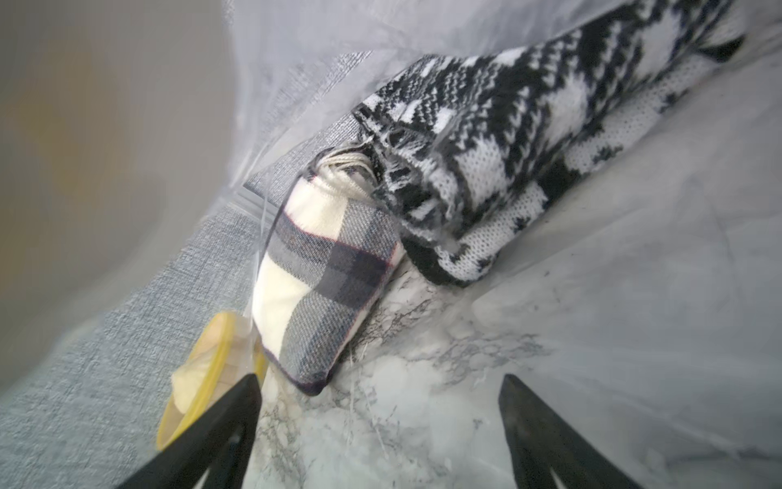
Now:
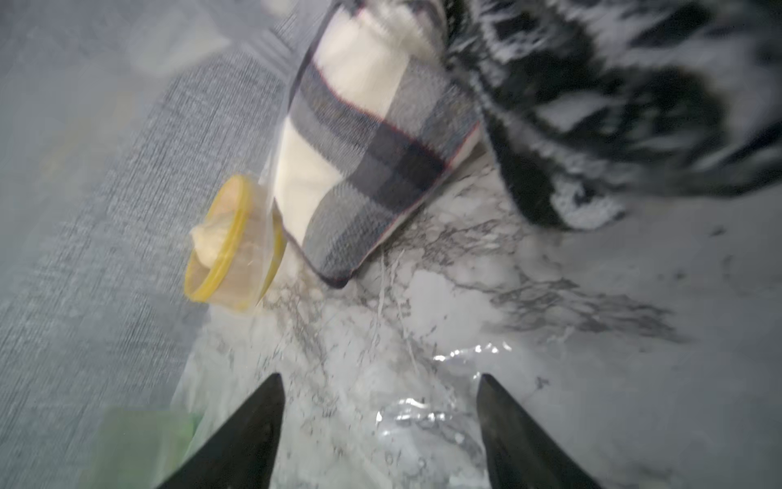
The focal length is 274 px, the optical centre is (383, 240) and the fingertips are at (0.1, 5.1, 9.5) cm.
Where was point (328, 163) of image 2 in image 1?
[298, 280]
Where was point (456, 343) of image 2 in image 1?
[413, 414]
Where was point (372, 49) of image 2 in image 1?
[322, 198]
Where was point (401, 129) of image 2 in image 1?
[349, 244]
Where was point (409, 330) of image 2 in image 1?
[376, 417]
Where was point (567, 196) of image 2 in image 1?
[446, 258]
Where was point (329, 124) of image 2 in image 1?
[297, 250]
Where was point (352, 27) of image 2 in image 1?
[309, 188]
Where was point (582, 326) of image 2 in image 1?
[493, 364]
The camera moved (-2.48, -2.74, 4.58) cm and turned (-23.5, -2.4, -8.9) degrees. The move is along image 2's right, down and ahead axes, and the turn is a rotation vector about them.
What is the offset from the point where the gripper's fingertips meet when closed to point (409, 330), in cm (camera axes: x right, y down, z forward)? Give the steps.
Same point in image 1: (376, 417)
Lens distortion: small, but non-square pixels can throw off triangulation
Estimated depth ~ 18.2 cm
Right of the camera ~ 1.7 cm
Down from the camera ~ 5.6 cm
From the fingertips = (right, down, depth) - fingertips = (1.7, 5.6, 18.2) - (0.1, 5.1, 9.5) = (1.6, 0.5, 8.7) cm
Between the fingers? no
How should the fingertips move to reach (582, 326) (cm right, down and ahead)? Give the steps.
Same point in image 1: (493, 364)
Lens distortion: small
Without the rotation = (493, 364) rotated by (23.5, 2.4, 8.9) degrees = (484, 260)
Disparity in x = 484 - 582 = -98 px
Pixels from centre = 484 - 383 = 101 px
Depth = (focal length * move right - pixels from centre * move ahead) / disparity = (274 * (-2.48) - 101 * 4.58) / (-98) = (-679.52 - 462.58) / (-98) = -1142.1 / (-98) = 11.7 cm
Right of the camera ~ 8.5 cm
Down from the camera ~ 3.4 cm
From the fingertips = (right, down, depth) - fingertips = (8.5, 3.4, 11.7) - (0.1, 5.1, 9.5) = (8.4, -1.7, 2.2) cm
Between the fingers? no
